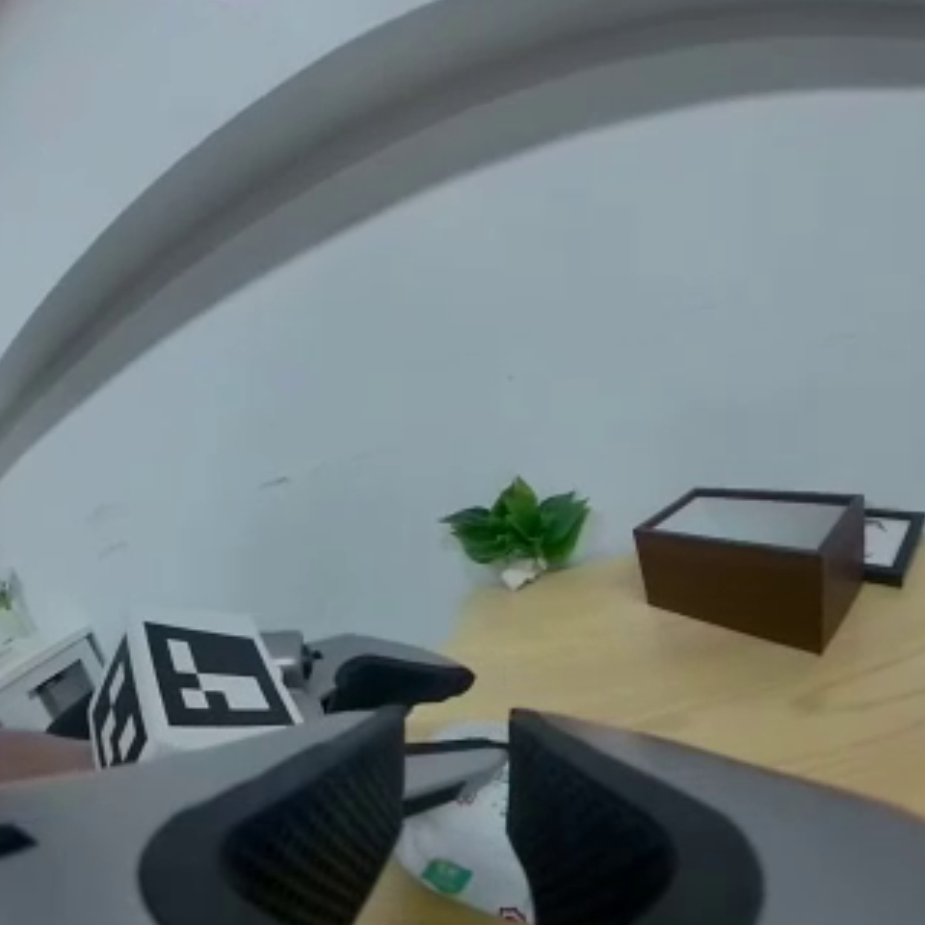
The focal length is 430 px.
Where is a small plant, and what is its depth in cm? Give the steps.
Position in the image: (521, 533)
Endpoints: (472, 557), (582, 500)
Size in pixels = √((582 - 472)² + (557 - 500)²) = 124 px
Real size ≈ 18.7 cm
Depth = focal length × real size / size in pixels = 430 × 18.7 / 124 = 64.8 cm
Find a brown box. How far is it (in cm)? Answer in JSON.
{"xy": [767, 573], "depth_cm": 33.2}
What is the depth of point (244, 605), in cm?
88.8
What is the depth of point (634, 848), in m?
0.060
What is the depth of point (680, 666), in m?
0.369
